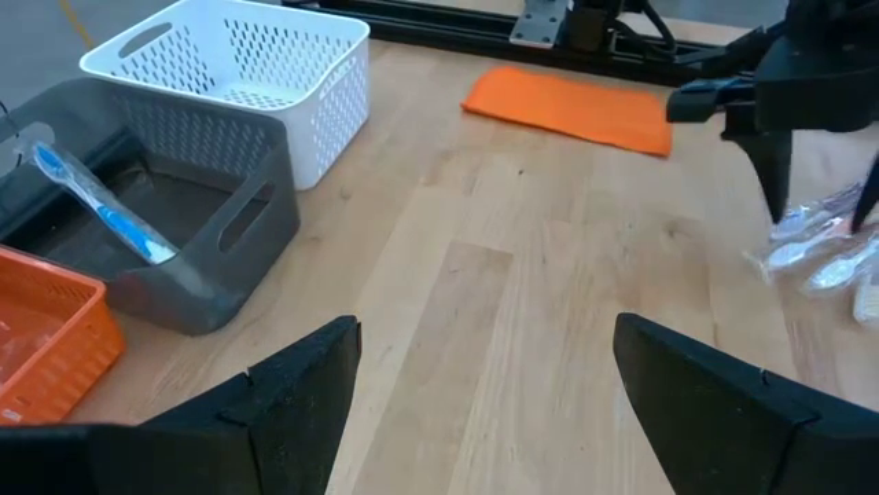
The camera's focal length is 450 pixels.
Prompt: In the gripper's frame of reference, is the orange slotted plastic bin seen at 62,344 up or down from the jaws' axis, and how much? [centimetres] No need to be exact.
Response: 7 centimetres down

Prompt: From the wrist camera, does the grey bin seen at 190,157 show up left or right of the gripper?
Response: Left

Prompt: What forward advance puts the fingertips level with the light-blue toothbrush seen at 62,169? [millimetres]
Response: 213 millimetres

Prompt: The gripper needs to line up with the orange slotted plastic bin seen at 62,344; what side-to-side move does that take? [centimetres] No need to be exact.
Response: 21 centimetres left

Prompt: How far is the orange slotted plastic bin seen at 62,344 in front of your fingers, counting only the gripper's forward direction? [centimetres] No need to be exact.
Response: 10 centimetres

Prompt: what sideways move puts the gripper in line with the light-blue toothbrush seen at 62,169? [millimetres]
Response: 279 millimetres left

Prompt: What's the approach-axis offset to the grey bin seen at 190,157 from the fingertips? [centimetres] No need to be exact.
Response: 28 centimetres

